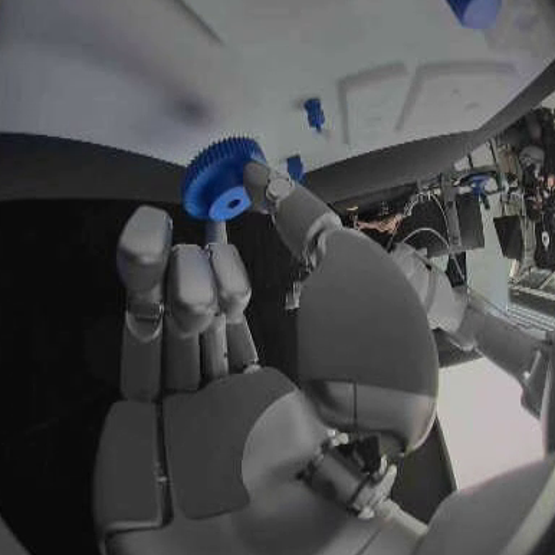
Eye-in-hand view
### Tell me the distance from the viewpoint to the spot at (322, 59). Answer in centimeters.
8.9 centimeters.

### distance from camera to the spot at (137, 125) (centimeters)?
9.8 centimeters.

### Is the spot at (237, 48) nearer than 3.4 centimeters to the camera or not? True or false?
False.

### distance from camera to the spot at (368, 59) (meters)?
0.089 meters.

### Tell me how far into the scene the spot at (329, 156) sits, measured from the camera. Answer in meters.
0.249 meters.

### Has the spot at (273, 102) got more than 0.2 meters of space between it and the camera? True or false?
False.

